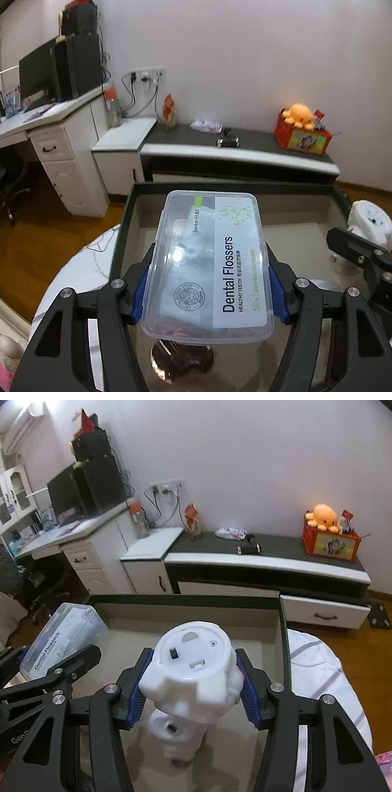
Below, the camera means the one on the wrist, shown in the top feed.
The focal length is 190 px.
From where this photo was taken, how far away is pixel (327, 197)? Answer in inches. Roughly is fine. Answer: Around 9 in.
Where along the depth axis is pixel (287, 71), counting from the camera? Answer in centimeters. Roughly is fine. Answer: Around 83 cm.
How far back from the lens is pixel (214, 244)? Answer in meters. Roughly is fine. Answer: Around 0.08 m.
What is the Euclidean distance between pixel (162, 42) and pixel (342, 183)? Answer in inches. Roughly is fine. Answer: Around 73 in.
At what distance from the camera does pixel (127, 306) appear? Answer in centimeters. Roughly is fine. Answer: Around 6 cm.
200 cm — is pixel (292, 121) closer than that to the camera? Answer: Yes.
